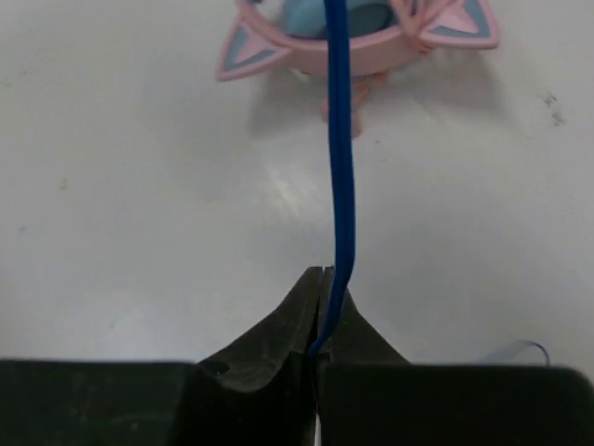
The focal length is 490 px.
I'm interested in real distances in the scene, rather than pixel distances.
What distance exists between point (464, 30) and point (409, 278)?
0.482ft

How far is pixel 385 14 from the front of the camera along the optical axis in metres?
0.283

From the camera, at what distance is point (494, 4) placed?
333 mm

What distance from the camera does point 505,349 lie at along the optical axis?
9.96 inches

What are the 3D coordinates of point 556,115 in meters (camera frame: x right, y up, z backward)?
(0.165, 0.068, -0.293)

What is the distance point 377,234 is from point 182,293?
12.6cm

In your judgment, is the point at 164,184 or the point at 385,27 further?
the point at 164,184

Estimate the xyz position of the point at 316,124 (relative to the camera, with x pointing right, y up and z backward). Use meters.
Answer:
(0.014, 0.067, -0.328)

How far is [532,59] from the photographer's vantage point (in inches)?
12.22

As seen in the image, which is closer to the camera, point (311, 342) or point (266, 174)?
point (311, 342)

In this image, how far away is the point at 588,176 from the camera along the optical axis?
27.5 centimetres

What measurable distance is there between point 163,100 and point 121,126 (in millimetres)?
36

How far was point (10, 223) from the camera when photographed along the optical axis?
35.5cm

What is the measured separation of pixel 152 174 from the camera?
1.126 ft

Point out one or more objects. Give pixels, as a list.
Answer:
- blue cable (336, 109)
- pink cat-ear band (371, 51)

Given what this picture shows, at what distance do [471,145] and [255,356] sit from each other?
0.257m

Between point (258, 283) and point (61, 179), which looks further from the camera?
point (61, 179)

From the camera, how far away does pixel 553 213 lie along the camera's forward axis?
0.894 feet
